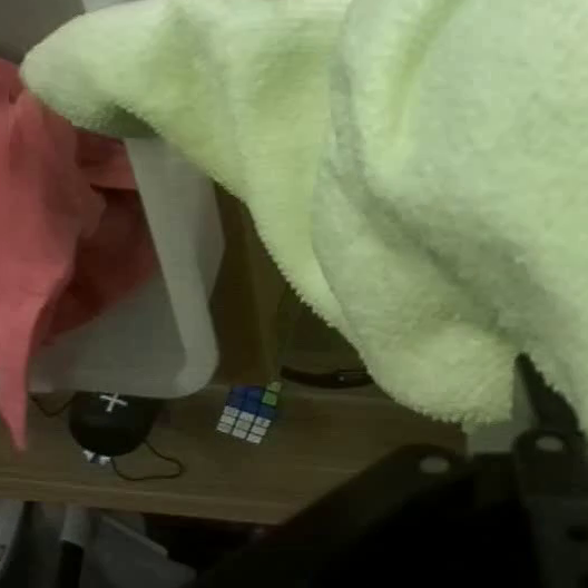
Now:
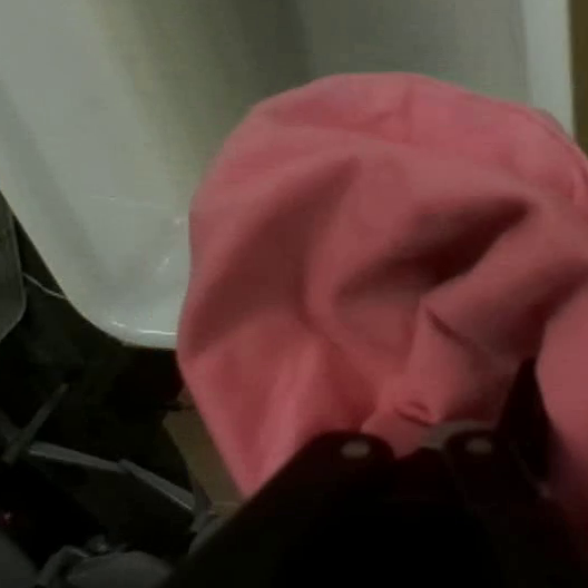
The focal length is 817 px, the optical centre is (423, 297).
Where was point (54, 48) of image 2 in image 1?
out of view
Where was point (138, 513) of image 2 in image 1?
out of view
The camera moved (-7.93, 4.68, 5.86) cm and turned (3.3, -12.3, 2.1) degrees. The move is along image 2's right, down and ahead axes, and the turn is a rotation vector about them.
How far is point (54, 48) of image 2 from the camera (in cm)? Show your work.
Match in image 1: out of view, so can't triangulate
Depth: about 39.3 cm
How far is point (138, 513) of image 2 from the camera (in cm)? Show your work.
Match in image 1: out of view, so can't triangulate
Depth: about 293.6 cm
